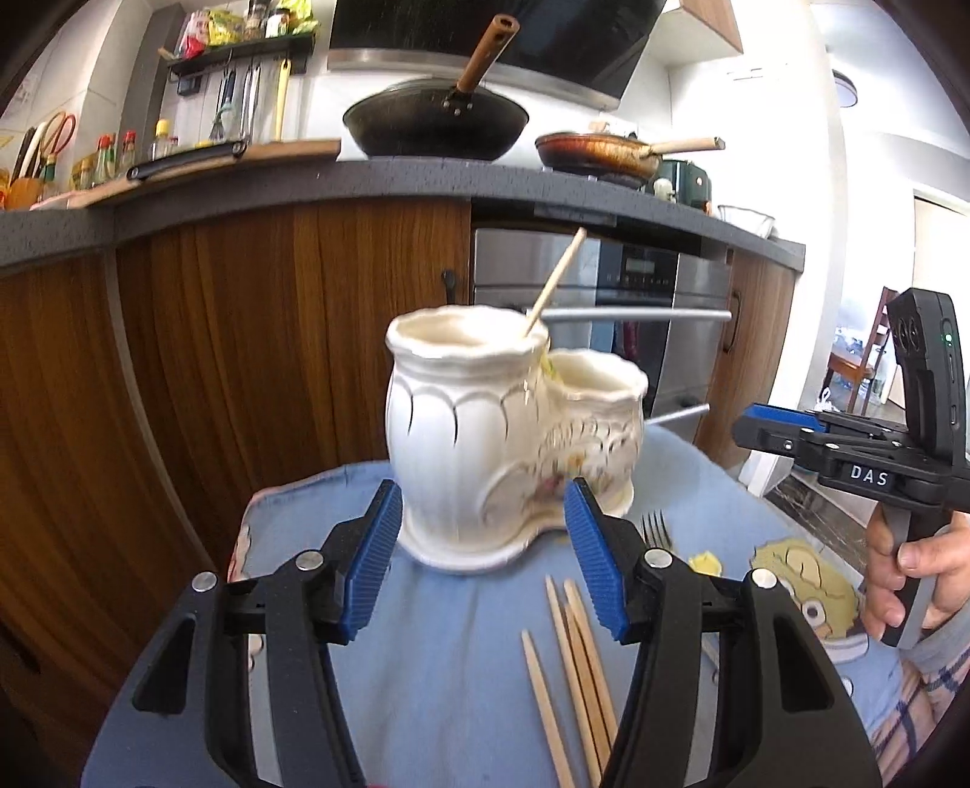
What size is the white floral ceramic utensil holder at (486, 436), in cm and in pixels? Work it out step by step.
Physical size ≈ 14.9 cm
Edge pixels: (516, 311), (516, 555)
Apparent size = 555 - 311 = 244 px
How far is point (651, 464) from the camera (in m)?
0.34
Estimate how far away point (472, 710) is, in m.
0.14
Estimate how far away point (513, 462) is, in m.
0.18
